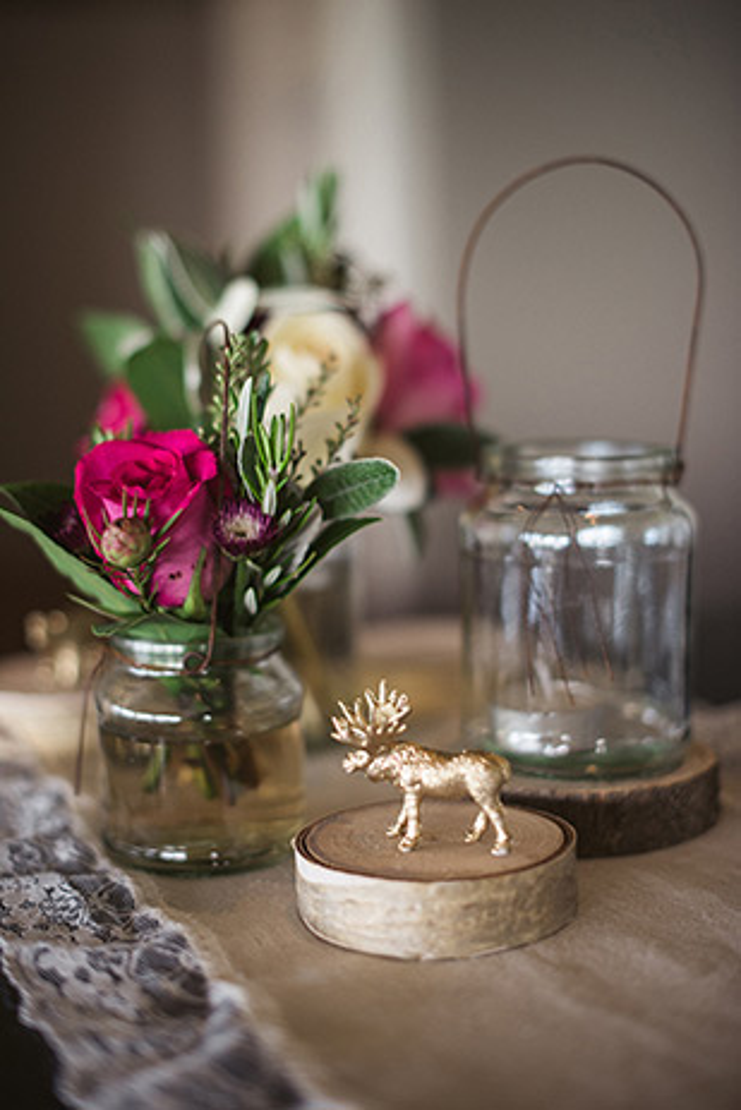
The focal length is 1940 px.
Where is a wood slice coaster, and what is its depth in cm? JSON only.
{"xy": [432, 883], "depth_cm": 57.8}
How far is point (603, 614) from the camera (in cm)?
70.6
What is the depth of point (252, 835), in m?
0.666
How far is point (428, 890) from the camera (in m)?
0.578
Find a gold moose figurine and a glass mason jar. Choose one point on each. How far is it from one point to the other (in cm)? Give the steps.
Gold moose figurine: at (420, 768), depth ≈ 60.9 cm
Glass mason jar: at (579, 610), depth ≈ 69.8 cm
Difference in the image plane ≈ 7.6 cm
Depth difference = 69.8 - 60.9 = 8.9 cm
Total distance = √(difference in the image plane² + depth difference²) = √(7.6² + 8.9²) = 11.7 cm
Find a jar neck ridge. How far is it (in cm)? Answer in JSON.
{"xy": [581, 463], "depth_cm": 69.3}
